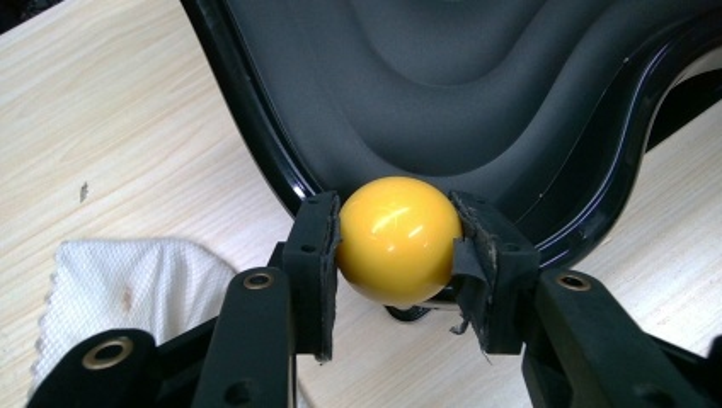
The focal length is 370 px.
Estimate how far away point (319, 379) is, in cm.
20.7
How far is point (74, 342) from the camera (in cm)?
23.3
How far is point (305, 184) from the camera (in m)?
0.122
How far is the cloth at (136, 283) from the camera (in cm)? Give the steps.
True size: about 12.1 cm
Opposite edges: (41, 320), (213, 255)
Size in pixels = sqrt((213 - 41)^2 + (320 - 255)^2) = 184 px
Distance from the camera = focal length * true size / size in pixels = 370 * 12.1 / 184 = 24.3 cm
